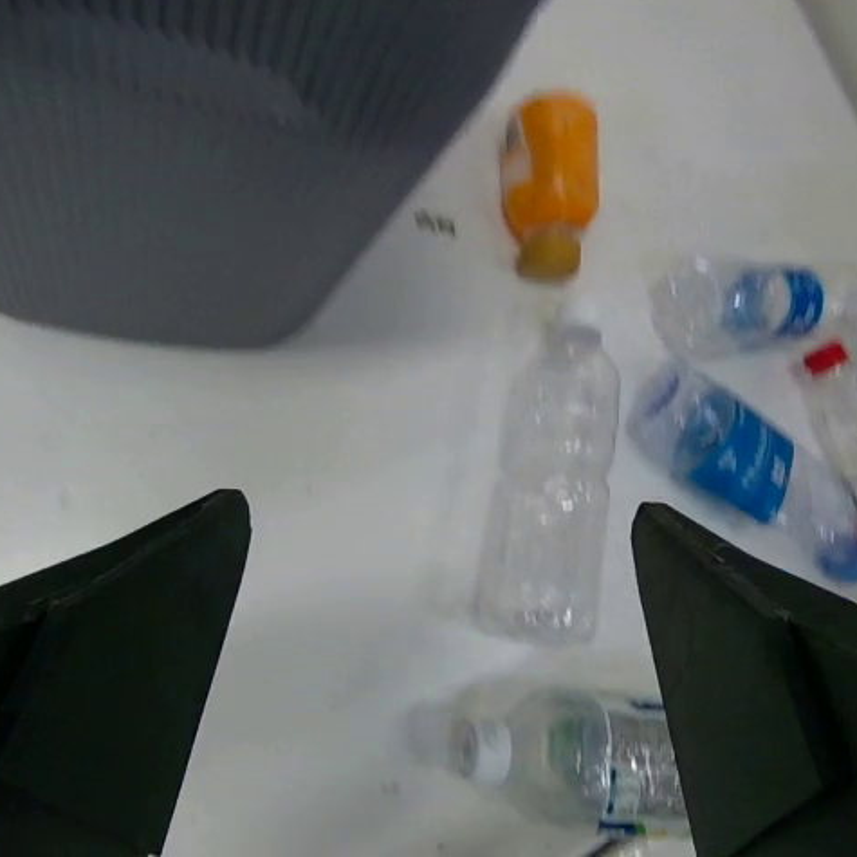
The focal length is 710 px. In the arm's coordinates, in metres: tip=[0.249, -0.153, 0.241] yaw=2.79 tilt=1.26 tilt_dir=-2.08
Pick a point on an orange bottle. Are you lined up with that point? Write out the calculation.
Orange bottle: pixel (551, 134)
Spot straight below the gripper: (249, 605)
Offset right in the image ≈ 0.147 m
Offset up in the image ≈ 0.296 m
Image right, in the arm's axes = (cos(yaw), sin(yaw)) = (cos(2.79), sin(2.79)) = (-0.939, 0.344)
Image up, in the arm's axes = (-sin(yaw), cos(yaw)) = (-0.344, -0.939)
Move = offset right · image right + offset up · image up = 0.147 · (-0.939, 0.344) + 0.296 · (-0.344, -0.939) = (-0.240, -0.227) m
Goal = tip + move = (0.249, -0.153) + (-0.240, -0.227) = (0.009, -0.380) m
Distance to move = √((-0.240)² + (-0.227)²) = 0.330 m
Lined up (within 0.02 m)? 0.330 ≥ 0.02, so no
